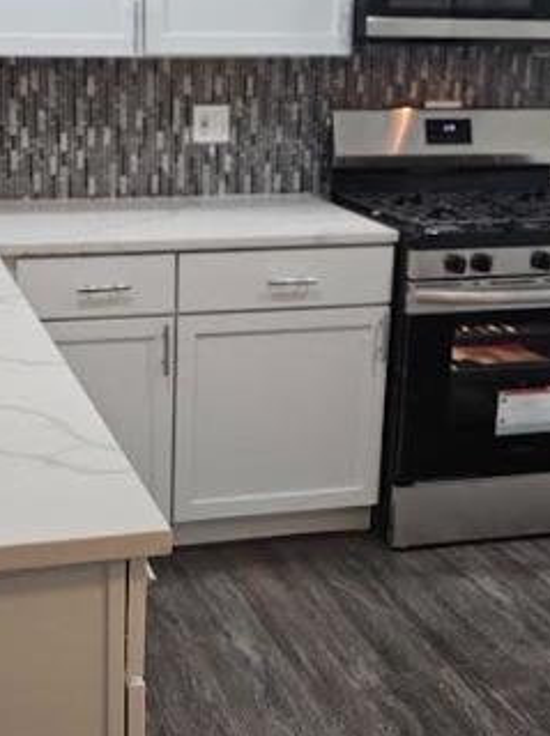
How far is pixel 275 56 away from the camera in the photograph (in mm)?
3352

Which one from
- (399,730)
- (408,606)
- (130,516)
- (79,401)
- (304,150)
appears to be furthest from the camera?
(304,150)

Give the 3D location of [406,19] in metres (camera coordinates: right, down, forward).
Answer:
(0.36, -0.96, 3.21)

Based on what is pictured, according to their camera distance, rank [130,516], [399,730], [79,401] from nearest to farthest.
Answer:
[130,516] → [79,401] → [399,730]

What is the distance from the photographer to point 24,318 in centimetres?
211

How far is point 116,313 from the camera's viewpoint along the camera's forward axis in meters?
2.99

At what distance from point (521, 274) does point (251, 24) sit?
3.29 feet

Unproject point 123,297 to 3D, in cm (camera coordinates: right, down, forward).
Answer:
(-39, -18, 299)

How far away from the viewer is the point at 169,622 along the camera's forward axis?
2903 mm

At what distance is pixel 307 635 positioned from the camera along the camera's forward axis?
287 cm

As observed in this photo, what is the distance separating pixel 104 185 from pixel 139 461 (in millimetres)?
869

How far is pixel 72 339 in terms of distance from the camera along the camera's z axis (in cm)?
297

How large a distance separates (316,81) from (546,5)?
692mm

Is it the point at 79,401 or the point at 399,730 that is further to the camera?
the point at 399,730

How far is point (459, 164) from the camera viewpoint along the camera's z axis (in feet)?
12.1

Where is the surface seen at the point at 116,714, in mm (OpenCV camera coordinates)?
(-184, 397, 1349)

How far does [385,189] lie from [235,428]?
0.95m

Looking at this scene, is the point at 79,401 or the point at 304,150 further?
the point at 304,150

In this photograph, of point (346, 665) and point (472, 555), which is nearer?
point (346, 665)

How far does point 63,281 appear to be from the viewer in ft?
9.60

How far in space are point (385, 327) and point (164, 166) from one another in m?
0.84

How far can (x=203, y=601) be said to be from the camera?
3020mm

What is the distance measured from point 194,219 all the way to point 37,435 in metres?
1.77
